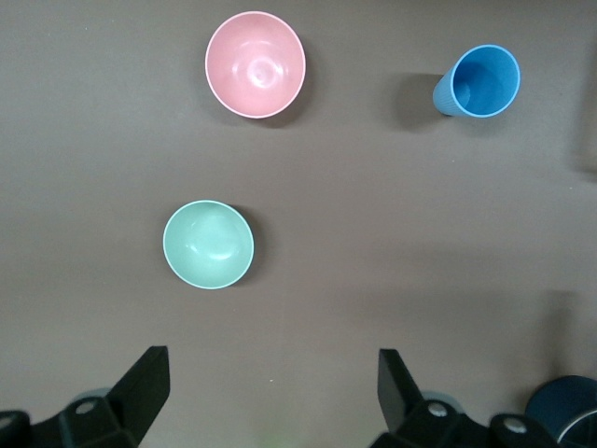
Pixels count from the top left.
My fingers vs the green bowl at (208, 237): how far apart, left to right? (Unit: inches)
left by 5.2 in
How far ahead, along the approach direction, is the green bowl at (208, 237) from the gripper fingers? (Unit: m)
~0.417 m
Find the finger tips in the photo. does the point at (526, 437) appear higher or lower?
lower
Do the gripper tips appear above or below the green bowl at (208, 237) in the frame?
below
